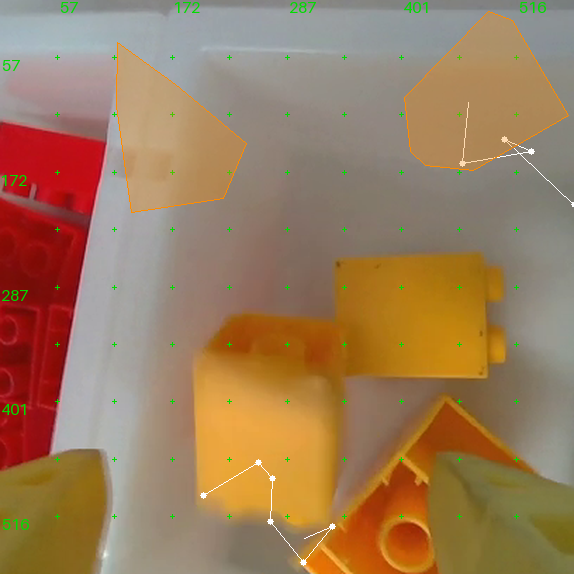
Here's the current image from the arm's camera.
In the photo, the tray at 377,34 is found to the right of the gripper.
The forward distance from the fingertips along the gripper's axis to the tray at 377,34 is 5.2cm.
